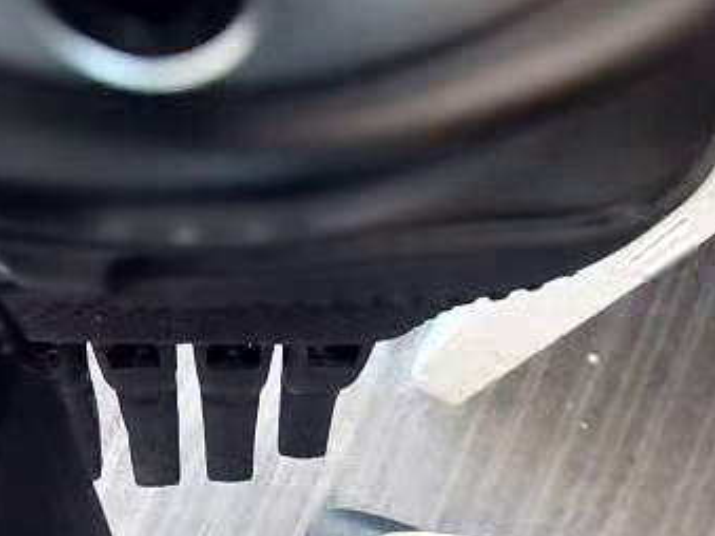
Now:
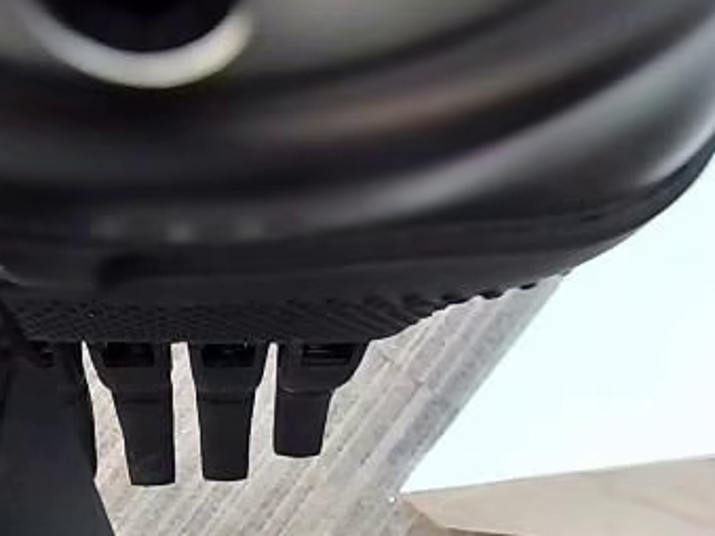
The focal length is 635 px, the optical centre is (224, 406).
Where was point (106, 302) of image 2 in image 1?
on the gripper
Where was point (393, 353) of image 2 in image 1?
hidden
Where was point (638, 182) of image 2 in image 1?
on the gripper
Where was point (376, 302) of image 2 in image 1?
on the gripper
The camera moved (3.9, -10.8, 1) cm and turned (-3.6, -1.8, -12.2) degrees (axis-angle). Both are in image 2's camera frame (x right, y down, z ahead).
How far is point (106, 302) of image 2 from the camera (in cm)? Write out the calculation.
Match in image 1: it moves with the camera, so can't triangulate
Depth by eye ≈ 6.9 cm
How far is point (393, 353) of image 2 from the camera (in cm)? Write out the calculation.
Match in image 1: hidden, so can't triangulate
Depth by eye ≈ 62.7 cm
